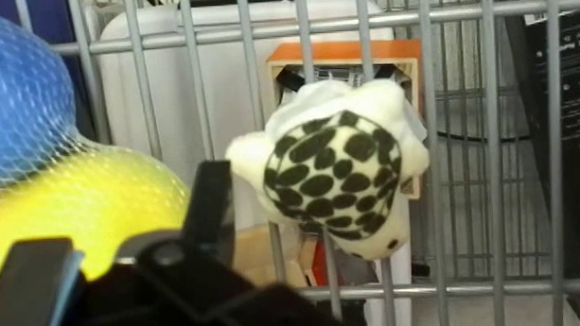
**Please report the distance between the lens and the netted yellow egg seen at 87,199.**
22 centimeters.

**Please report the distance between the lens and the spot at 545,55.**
68 centimeters.

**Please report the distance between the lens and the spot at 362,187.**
22 centimeters.

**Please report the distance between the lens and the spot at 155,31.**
67 centimeters.

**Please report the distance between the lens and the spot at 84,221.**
22 centimeters.

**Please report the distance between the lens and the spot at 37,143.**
22 centimeters.

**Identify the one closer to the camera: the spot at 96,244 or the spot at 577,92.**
The spot at 96,244.

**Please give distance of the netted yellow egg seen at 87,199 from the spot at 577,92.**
58 centimeters.

